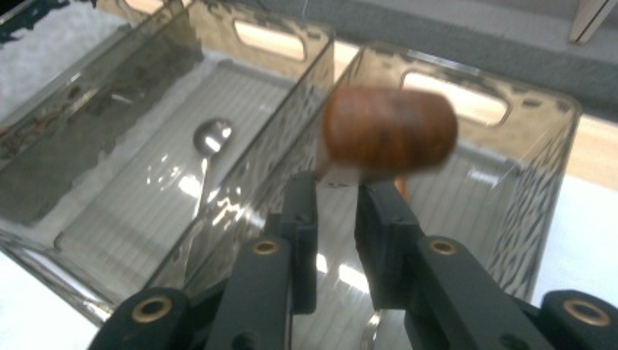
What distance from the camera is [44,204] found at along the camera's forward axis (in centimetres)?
25.4

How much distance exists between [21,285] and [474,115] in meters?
0.397

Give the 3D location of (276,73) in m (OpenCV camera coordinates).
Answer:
(-0.036, -0.113, 0.352)

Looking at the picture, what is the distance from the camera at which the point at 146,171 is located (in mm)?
303

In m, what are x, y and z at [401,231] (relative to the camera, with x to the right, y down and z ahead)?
(0.021, 0.012, 0.070)

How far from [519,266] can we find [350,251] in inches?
4.38

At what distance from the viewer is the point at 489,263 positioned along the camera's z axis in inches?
9.32

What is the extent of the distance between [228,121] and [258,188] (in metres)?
0.153

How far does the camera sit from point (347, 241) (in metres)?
0.252

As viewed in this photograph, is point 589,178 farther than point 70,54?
No

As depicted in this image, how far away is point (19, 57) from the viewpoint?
348 mm

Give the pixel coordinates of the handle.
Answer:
[388,129]

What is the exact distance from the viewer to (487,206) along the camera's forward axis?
0.855 feet

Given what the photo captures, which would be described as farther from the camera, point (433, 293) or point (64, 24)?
point (64, 24)

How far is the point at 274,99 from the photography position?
337 mm

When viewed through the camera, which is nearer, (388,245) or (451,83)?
(388,245)

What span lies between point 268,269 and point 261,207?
0.145 m

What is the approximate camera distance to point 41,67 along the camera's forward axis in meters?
0.369
